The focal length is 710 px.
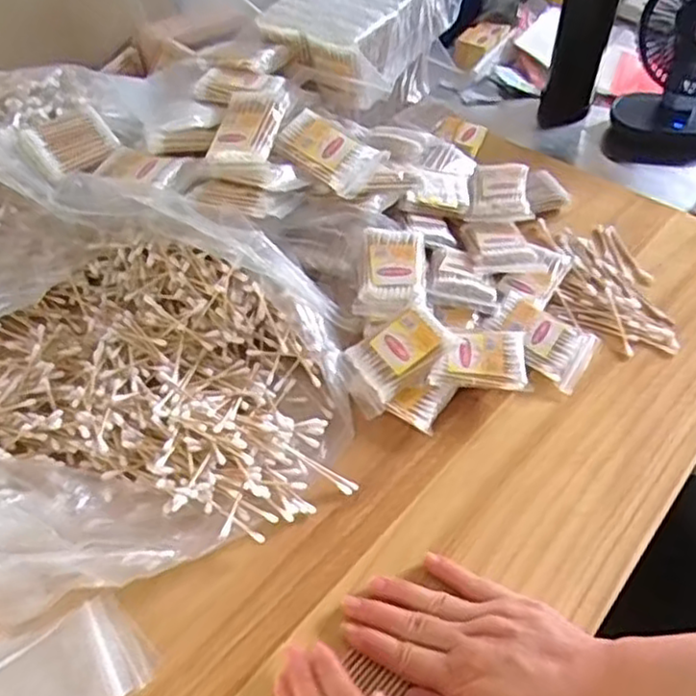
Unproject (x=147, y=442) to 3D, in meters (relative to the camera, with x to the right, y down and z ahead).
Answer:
(-0.147, 0.070, 0.524)

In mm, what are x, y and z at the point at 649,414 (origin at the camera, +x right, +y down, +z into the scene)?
(242, 54, 572)

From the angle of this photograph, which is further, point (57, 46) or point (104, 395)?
point (57, 46)

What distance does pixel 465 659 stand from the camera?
0.42 meters

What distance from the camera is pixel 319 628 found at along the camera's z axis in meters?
0.47

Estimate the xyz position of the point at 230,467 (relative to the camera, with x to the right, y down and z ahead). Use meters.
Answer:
(-0.084, 0.086, 0.511)

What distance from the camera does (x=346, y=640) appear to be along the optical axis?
462 mm

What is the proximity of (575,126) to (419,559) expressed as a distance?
0.70 metres

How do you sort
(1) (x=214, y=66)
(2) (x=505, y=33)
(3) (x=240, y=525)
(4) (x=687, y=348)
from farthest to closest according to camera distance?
(2) (x=505, y=33), (1) (x=214, y=66), (4) (x=687, y=348), (3) (x=240, y=525)

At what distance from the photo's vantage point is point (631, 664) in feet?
1.26

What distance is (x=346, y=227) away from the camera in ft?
2.09

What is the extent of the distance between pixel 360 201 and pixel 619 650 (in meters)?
0.41

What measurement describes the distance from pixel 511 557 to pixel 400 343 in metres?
0.18

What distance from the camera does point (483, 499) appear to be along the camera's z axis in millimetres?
525

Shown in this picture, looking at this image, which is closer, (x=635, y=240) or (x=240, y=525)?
(x=240, y=525)

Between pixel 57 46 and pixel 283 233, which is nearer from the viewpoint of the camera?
pixel 283 233

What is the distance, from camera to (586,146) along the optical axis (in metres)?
0.94

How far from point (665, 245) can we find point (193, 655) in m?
0.56

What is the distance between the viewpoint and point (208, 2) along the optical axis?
0.83 meters

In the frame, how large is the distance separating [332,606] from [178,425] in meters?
0.17

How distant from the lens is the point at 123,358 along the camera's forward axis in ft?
1.89

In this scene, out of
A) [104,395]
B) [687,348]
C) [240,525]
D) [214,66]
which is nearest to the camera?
[240,525]

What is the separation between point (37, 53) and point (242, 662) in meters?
0.73
